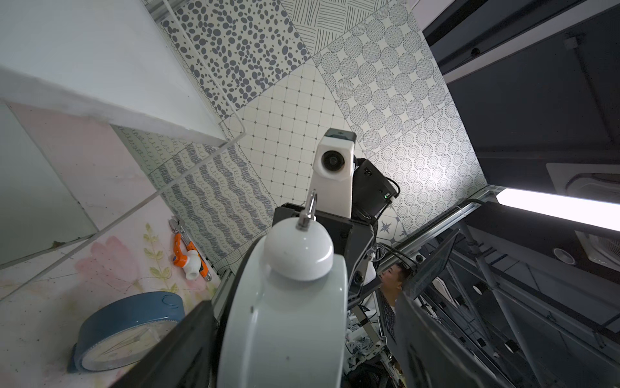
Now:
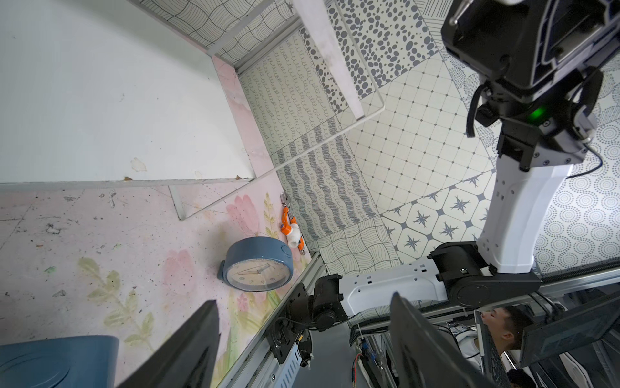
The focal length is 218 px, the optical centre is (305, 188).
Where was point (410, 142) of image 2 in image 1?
[300, 143]
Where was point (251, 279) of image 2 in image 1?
[128, 350]
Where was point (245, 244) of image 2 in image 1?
[106, 314]
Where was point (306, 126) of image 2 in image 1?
[191, 135]
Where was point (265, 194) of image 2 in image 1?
[144, 226]
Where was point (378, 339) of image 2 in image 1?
hidden
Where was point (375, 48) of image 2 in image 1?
[253, 50]
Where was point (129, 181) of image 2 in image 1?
out of view
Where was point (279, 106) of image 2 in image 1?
hidden
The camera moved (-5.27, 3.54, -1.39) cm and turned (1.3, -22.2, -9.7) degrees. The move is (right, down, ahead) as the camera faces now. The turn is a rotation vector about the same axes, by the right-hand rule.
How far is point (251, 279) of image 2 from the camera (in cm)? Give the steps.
Match in image 1: (128, 350)
Lens distortion: small, but non-square pixels can throw off triangulation
Estimated depth: about 41.2 cm
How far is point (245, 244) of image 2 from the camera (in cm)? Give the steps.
Match in image 1: (106, 314)
Lens distortion: small, but non-square pixels can throw off triangulation
Estimated depth: about 36.8 cm
